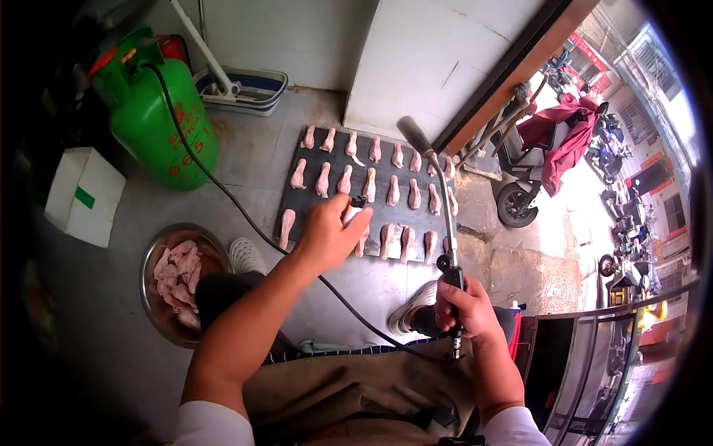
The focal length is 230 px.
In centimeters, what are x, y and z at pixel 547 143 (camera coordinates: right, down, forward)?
(139.1, -53.8, 117.6)

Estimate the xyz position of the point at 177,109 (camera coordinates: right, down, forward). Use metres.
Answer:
(-0.475, -0.283, 0.412)

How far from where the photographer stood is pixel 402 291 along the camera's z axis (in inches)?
32.66

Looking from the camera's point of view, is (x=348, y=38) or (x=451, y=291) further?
(x=348, y=38)

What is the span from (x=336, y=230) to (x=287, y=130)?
2.674 ft

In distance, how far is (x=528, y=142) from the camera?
140.5 cm

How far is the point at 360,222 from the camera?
0.305 metres

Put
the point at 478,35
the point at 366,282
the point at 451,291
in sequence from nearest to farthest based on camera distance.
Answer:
the point at 451,291 < the point at 478,35 < the point at 366,282

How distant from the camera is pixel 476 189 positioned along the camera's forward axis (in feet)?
3.855

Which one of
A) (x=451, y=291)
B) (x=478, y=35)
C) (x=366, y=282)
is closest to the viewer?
(x=451, y=291)

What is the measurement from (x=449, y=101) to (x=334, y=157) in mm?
511

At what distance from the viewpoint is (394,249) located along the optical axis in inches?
33.29

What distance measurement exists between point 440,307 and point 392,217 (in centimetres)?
56.7

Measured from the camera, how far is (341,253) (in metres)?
0.294

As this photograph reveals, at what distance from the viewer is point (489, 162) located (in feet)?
4.016

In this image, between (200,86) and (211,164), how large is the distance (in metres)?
0.487

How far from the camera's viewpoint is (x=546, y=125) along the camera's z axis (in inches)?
45.30

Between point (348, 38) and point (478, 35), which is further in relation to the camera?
point (348, 38)

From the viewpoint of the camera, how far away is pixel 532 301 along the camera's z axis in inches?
64.65

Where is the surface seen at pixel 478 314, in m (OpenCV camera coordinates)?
(0.166, 0.134, 0.264)

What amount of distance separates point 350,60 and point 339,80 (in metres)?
0.123

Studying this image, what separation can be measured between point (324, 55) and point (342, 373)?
1247mm
